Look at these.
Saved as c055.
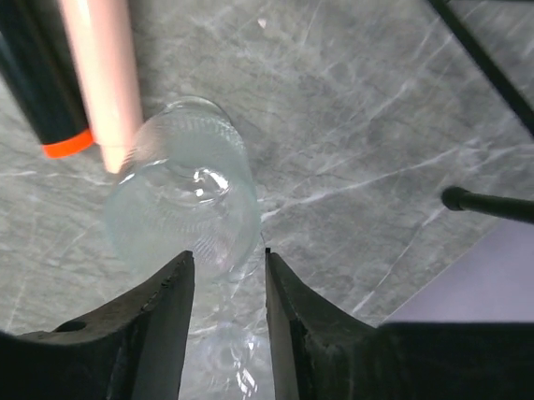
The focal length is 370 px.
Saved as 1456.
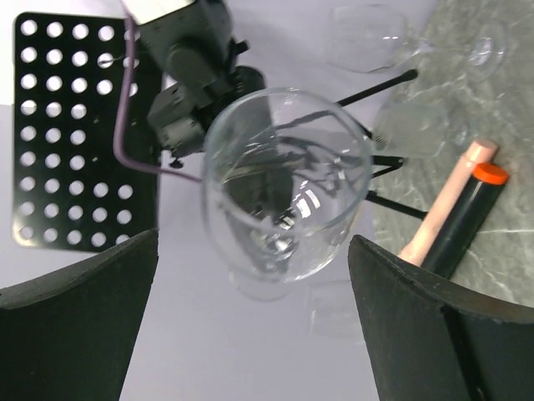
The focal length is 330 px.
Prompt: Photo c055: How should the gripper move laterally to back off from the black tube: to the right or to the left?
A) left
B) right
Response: B

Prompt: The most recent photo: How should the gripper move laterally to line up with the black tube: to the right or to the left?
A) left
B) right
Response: B

